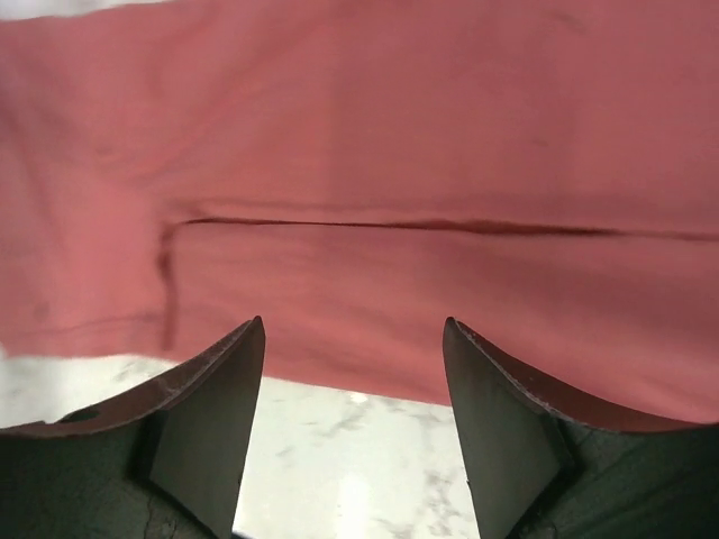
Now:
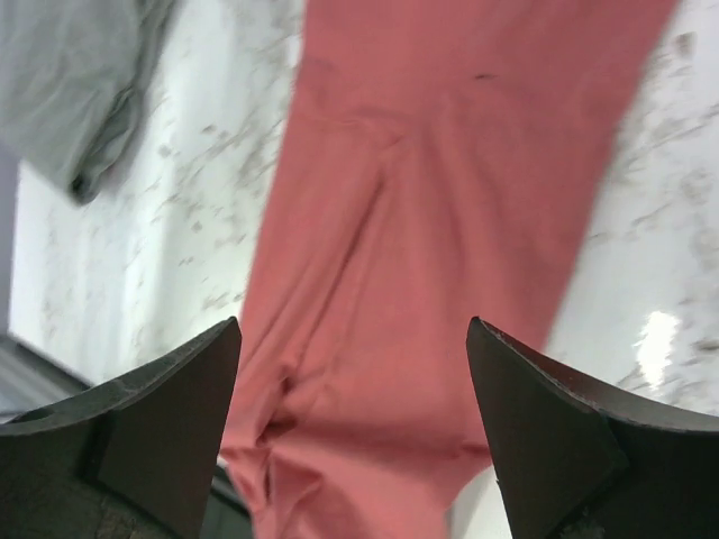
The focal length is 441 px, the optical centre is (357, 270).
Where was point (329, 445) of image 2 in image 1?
hidden
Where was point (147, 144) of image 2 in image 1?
out of view
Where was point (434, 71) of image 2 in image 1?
out of view
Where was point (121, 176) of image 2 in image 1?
out of view
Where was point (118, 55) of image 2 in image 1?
out of view
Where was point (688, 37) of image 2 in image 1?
out of view
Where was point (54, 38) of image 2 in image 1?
out of view
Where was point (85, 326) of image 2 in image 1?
out of view
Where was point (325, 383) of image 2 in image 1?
hidden
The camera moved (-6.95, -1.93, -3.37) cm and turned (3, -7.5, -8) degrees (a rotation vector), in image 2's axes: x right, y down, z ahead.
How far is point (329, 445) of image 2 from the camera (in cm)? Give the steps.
Match in image 1: hidden, so can't triangulate
Depth ~ 33.8 cm
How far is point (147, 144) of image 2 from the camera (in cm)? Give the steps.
Match in image 1: out of view, so can't triangulate
Depth ~ 45.0 cm
